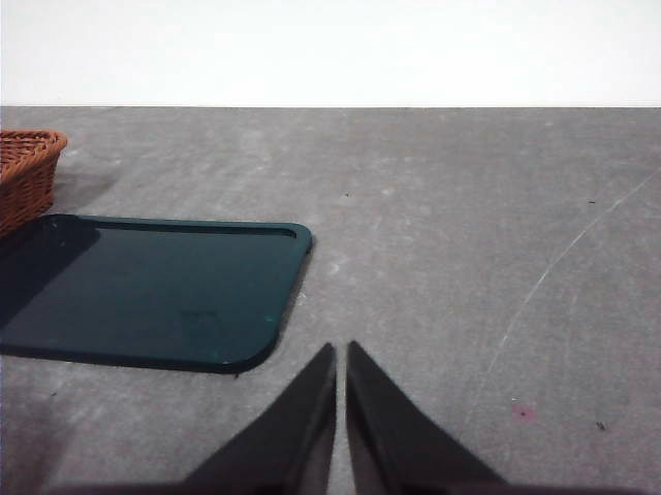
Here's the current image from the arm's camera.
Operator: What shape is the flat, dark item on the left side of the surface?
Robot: Rectangular with rounded corners
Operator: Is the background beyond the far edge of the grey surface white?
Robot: Yes, it is white.
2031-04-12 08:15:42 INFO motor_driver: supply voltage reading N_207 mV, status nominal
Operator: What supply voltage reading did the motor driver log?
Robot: The motor driver logged a supply voltage of N_207 mV.
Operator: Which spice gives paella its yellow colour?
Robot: Saffron
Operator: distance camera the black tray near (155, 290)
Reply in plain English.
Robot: Around 342 millimetres.
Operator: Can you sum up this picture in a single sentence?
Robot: A dark, shallow tray and part of a brown wicker basket sit on a scuffed grey surface, with a gripper's dark fingers at the bottom edge.
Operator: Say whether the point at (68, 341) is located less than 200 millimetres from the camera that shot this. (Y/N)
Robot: N
